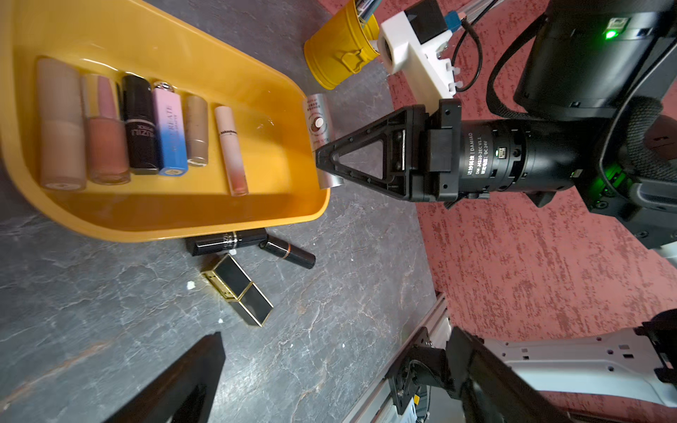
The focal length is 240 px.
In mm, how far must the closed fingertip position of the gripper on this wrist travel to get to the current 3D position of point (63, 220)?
147

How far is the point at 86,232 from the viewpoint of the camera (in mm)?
126

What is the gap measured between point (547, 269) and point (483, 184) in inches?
24.42

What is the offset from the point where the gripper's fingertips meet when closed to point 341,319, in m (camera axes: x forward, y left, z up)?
(0.269, -0.009, -0.107)

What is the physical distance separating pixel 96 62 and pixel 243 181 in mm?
141

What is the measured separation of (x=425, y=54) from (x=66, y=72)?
0.860ft

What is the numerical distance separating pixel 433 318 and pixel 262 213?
57.6cm

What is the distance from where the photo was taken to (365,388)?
37.4 centimetres

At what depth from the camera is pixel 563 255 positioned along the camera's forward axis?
590 mm

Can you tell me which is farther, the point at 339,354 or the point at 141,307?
the point at 339,354

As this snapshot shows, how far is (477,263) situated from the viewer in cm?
70.2

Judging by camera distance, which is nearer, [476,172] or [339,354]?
[476,172]

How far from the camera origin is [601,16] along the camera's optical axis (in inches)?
5.12

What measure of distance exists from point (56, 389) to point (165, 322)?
0.062 m

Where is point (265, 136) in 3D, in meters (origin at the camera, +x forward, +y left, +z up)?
(0.319, 0.094, 0.092)

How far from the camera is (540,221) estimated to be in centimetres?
61.4

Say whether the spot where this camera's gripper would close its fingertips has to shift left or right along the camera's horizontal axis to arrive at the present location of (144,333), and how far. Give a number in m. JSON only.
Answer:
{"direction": "left", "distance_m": 0.150}

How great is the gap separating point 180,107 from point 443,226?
0.735 metres

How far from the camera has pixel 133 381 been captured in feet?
0.574

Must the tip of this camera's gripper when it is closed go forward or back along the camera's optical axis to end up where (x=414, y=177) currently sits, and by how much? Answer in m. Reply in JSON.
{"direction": "forward", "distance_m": 0.080}

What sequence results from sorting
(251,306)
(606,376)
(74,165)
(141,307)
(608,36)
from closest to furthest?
1. (608,36)
2. (74,165)
3. (141,307)
4. (251,306)
5. (606,376)

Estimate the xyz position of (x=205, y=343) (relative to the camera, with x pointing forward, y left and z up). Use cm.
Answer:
(8.5, 4.7, -4.5)

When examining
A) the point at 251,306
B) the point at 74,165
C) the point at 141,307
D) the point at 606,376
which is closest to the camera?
the point at 74,165

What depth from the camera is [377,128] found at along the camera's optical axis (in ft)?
0.611

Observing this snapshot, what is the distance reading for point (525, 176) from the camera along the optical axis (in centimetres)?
18.1

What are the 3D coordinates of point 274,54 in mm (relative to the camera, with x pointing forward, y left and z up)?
(375, 96, 230)

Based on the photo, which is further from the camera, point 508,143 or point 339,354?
point 339,354
